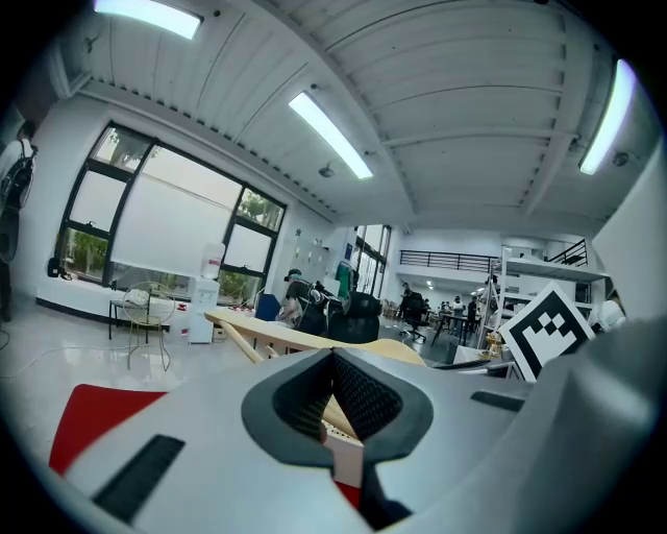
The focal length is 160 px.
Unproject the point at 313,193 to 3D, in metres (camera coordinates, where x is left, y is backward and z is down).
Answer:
(0.406, -3.141, -1.584)

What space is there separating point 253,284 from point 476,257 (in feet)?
18.119

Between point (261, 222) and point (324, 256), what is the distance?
4.671ft

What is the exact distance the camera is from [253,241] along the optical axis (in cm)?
278.8

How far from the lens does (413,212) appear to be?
2593 millimetres

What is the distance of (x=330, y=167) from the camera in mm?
2266

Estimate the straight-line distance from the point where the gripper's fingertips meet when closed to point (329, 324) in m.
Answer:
0.776

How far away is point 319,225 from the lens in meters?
3.646

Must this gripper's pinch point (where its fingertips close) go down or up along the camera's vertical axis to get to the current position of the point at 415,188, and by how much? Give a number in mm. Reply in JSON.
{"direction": "up", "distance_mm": 1365}

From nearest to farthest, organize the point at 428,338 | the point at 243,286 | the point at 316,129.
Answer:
1. the point at 316,129
2. the point at 243,286
3. the point at 428,338

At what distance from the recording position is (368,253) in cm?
474.9

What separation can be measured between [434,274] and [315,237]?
3421 millimetres

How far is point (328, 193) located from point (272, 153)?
1.308 meters

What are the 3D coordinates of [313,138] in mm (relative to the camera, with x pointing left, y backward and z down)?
(253, -1729, -1716)

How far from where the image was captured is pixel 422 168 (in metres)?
1.797

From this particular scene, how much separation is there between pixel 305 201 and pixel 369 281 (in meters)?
2.997

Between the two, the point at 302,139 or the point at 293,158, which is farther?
the point at 293,158

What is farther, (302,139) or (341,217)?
(341,217)

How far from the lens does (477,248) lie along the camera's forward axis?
11.174 feet

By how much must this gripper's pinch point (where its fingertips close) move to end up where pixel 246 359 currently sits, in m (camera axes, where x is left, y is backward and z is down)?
(1.107, -1.604, 1.114)

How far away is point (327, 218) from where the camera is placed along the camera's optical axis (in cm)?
367.9

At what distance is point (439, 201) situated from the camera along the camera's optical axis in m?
2.365

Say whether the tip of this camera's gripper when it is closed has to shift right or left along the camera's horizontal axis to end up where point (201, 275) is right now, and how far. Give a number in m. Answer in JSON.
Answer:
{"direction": "left", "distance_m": 1.703}

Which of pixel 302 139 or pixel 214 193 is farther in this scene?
pixel 214 193

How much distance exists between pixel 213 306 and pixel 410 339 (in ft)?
12.690

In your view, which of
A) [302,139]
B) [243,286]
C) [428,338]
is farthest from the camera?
[428,338]

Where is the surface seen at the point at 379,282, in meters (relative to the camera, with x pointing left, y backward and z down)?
(-1.500, -4.859, 0.440)
